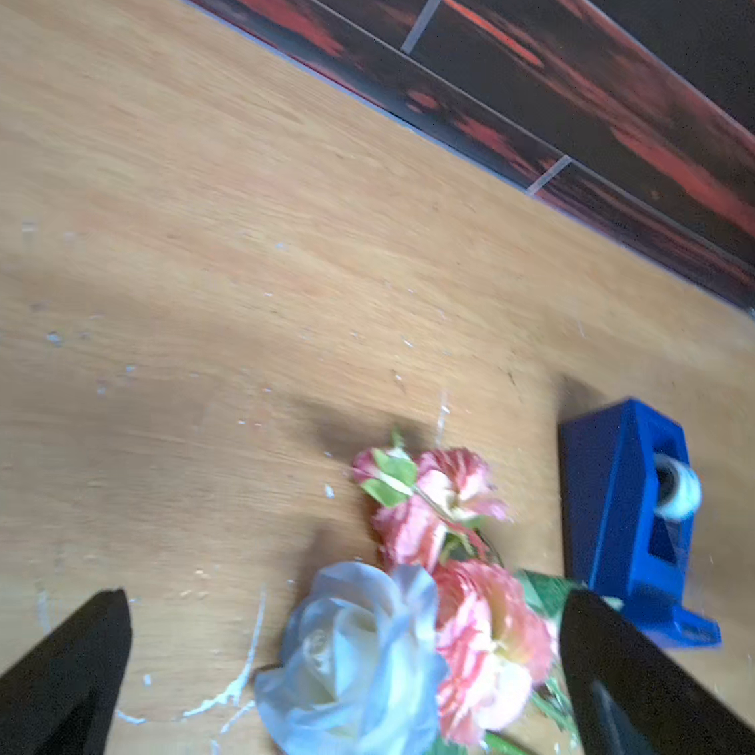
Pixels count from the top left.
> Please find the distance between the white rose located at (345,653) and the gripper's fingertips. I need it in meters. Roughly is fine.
Around 0.11 meters.
